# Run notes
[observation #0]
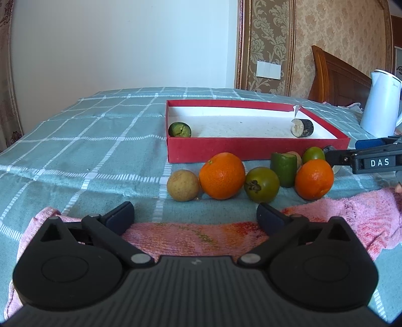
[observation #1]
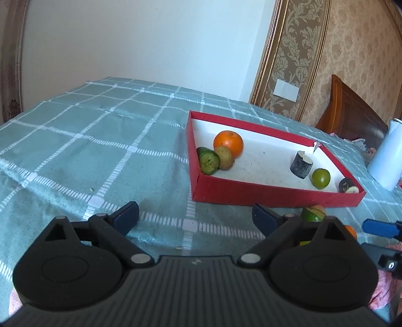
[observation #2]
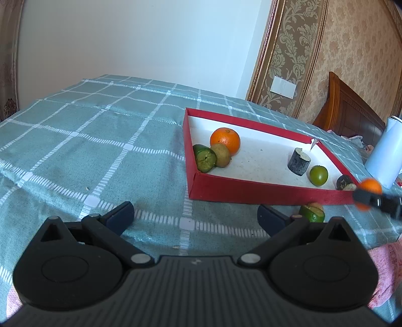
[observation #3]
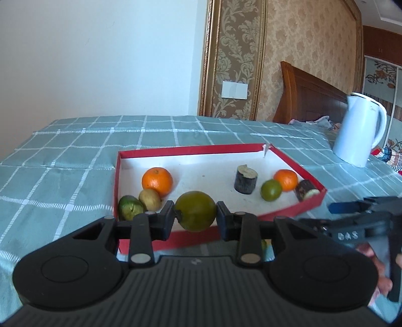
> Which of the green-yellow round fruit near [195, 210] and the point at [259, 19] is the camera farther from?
The point at [259, 19]
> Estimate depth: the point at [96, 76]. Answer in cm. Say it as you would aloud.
Sixty-nine centimetres
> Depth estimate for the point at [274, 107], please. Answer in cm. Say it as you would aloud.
One hundred twenty-two centimetres
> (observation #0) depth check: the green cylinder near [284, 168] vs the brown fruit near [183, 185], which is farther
The green cylinder
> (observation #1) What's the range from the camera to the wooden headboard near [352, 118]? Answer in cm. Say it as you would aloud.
One hundred six centimetres
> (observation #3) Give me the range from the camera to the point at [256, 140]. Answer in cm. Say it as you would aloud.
Fifty-three centimetres
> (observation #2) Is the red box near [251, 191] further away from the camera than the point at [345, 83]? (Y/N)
N
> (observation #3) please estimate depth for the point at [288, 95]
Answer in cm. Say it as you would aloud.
One hundred eight centimetres
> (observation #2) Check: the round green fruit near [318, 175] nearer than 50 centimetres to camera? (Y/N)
Y
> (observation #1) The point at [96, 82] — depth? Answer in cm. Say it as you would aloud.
Fifty-one centimetres
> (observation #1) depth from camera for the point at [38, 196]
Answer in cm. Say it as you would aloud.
Thirteen centimetres
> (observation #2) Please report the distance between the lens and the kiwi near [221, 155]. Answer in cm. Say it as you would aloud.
Twenty-three centimetres
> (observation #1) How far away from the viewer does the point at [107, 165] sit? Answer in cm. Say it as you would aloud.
Twenty centimetres
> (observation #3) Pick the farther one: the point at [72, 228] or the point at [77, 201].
The point at [77, 201]
